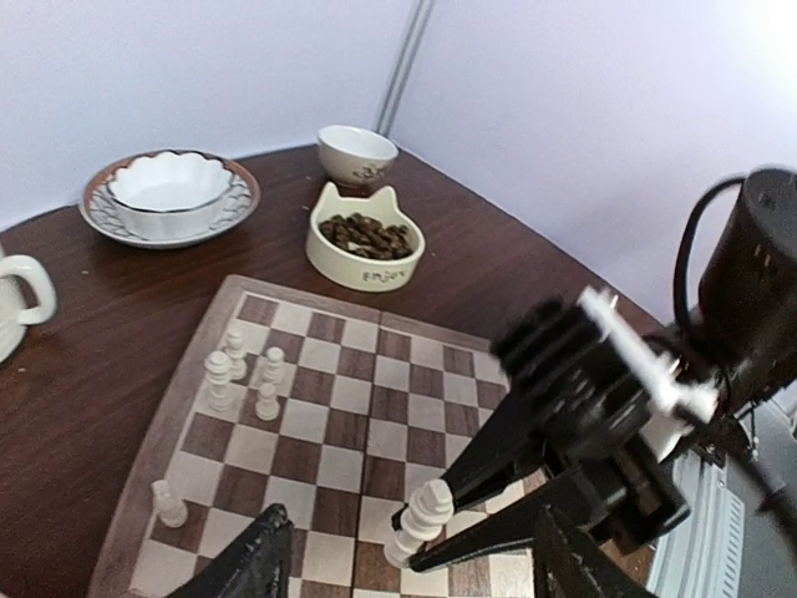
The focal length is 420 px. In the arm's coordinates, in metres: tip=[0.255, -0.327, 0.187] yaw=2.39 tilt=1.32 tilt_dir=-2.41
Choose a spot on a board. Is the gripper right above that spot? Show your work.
Board: pixel (386, 393)
Where the gripper would land: below the picture
Gap right in the picture ≈ 0.025 m
Gap up in the picture ≈ 0.164 m
Picture right, in the arm's axes = (cos(yaw), sin(yaw)) = (cos(2.39), sin(2.39)) = (-0.731, 0.683)
Picture up, in the arm's axes = (-sin(yaw), cos(yaw)) = (-0.683, -0.731)
Move = gap right × picture right + gap up × picture up = 0.025 × (-0.731, 0.683) + 0.164 × (-0.683, -0.731) = (-0.130, -0.103) m
Target = tip + move = (0.255, -0.327) + (-0.130, -0.103) = (0.125, -0.430) m
Distance to move = √((-0.130)² + (-0.103)²) = 0.166 m
Lined up (within 0.02 m)? 0.166 ≥ 0.02, so no
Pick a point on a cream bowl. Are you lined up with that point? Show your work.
Cream bowl: pixel (358, 273)
Where the gripper would land: below the picture
Gap right in the picture ≈ -0.013 m
Gap up in the picture ≈ 0.305 m
Picture right, in the arm's axes = (cos(yaw), sin(yaw)) = (cos(2.39), sin(2.39)) = (-0.731, 0.683)
Picture up, in the arm's axes = (-sin(yaw), cos(yaw)) = (-0.683, -0.731)
Move = gap right × picture right + gap up × picture up = -0.013 × (-0.731, 0.683) + 0.305 × (-0.683, -0.731) = (-0.199, -0.232) m
Target = tip + move = (0.255, -0.327) + (-0.199, -0.232) = (0.056, -0.559) m
Distance to move = √((-0.199)² + (-0.232)²) = 0.306 m
Lined up (within 0.02 m)? 0.306 ≥ 0.02, so no
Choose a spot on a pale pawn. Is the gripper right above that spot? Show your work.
Pale pawn: pixel (217, 364)
Where the gripper would land: below the picture
Gap right in the picture ≈ -0.090 m
Gap up in the picture ≈ 0.118 m
Picture right, in the arm's axes = (cos(yaw), sin(yaw)) = (cos(2.39), sin(2.39)) = (-0.731, 0.683)
Picture up, in the arm's axes = (-sin(yaw), cos(yaw)) = (-0.683, -0.731)
Move = gap right × picture right + gap up × picture up = -0.090 × (-0.731, 0.683) + 0.118 × (-0.683, -0.731) = (-0.015, -0.148) m
Target = tip + move = (0.255, -0.327) + (-0.015, -0.148) = (0.240, -0.475) m
Distance to move = √((-0.015)² + (-0.148)²) = 0.149 m
Lined up (within 0.02 m)? 0.149 ≥ 0.02, so no
